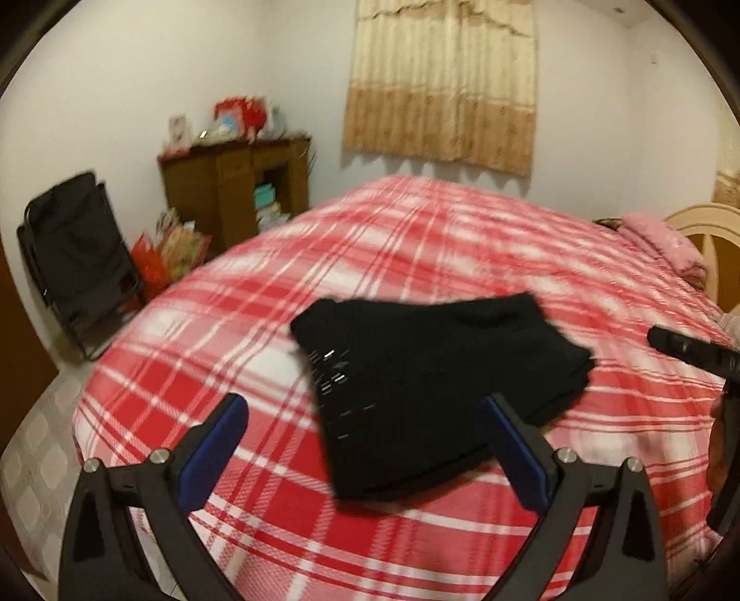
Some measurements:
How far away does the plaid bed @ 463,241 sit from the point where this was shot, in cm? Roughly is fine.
58 cm
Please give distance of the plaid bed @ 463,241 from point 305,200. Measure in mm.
2109 mm
